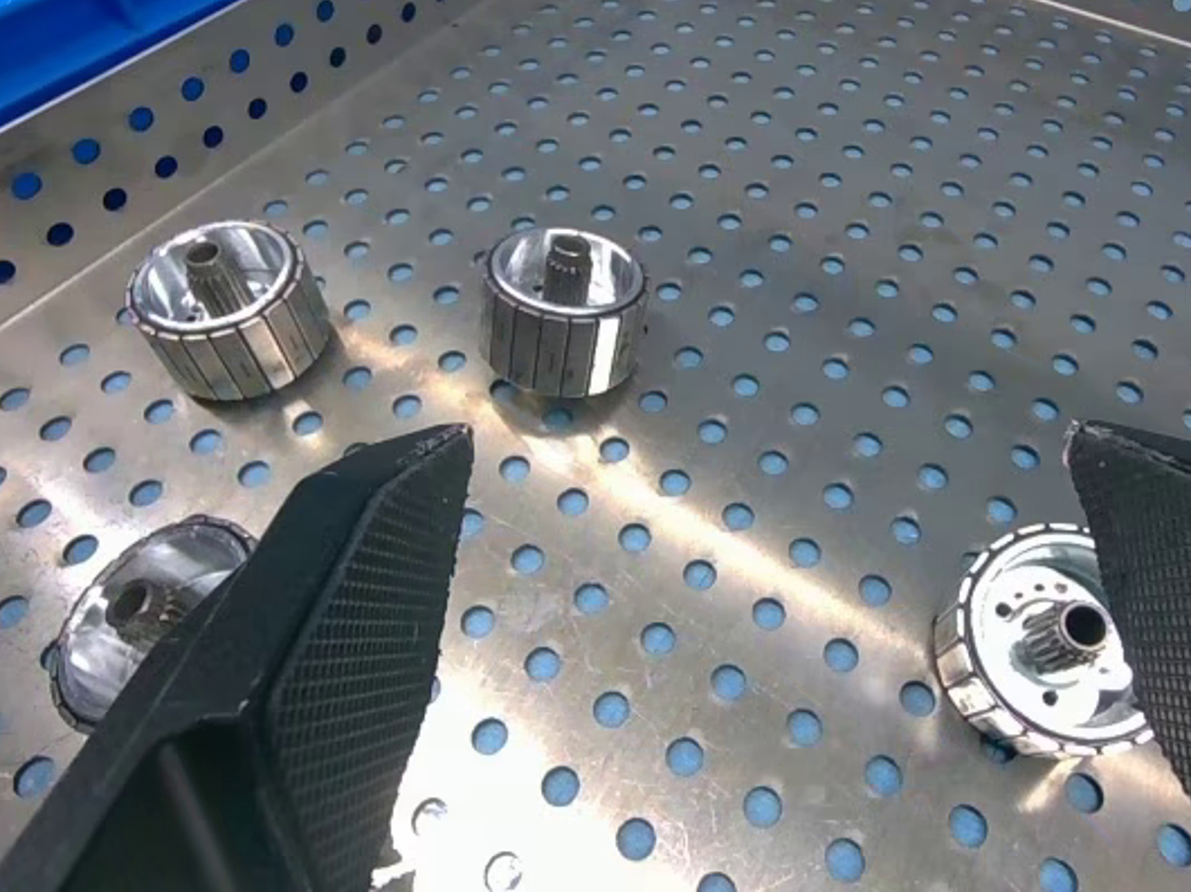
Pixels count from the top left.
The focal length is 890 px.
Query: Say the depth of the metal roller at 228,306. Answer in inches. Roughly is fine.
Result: about 8 inches
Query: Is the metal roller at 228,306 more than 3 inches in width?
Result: nope
